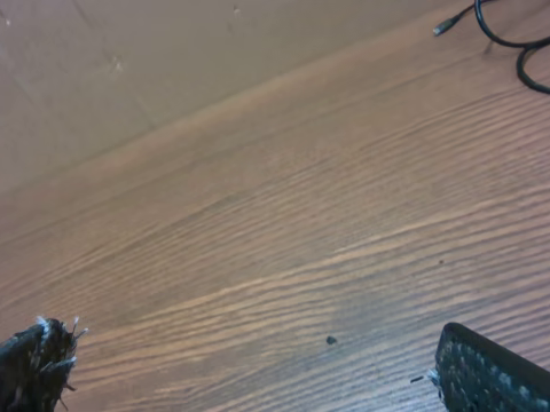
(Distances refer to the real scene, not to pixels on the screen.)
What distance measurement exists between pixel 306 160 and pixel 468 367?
0.317 metres

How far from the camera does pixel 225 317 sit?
281 mm

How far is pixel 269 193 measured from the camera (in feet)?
1.214

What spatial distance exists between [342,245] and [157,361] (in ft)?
0.541

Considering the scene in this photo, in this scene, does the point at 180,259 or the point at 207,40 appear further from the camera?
the point at 207,40

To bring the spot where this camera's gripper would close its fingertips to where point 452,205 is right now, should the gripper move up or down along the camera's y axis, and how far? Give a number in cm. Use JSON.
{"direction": "up", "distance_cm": 3.5}

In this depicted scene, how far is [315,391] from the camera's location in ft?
0.726

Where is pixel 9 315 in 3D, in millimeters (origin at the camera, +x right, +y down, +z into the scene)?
(-281, 116, 378)

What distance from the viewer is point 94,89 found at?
0.559 m

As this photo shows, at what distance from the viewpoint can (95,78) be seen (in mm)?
549

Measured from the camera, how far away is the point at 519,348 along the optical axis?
203mm

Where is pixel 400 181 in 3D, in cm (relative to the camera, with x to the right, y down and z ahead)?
(10.6, -2.1, 32.0)

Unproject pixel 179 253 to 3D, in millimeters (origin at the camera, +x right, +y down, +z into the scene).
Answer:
(-92, 46, 354)

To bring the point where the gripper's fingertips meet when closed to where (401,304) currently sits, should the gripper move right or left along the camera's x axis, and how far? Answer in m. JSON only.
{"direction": "right", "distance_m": 0.086}

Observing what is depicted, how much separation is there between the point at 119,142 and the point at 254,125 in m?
0.269

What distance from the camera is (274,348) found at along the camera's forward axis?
0.250 meters

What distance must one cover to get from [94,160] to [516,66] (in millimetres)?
586

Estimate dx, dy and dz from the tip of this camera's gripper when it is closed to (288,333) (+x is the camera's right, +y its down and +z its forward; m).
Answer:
(0.013, 0.053, 0.159)

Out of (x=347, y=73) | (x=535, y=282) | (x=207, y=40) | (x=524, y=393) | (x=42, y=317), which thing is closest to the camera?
(x=524, y=393)

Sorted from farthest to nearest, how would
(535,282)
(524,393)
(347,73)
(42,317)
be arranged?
(347,73)
(42,317)
(535,282)
(524,393)

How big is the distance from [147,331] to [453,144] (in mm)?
305

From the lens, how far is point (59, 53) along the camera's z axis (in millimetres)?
520

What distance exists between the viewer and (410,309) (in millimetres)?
238

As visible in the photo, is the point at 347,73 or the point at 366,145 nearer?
the point at 366,145

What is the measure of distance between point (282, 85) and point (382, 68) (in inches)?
5.66

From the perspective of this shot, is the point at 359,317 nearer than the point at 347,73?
Yes

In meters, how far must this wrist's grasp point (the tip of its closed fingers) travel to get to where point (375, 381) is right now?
0.149
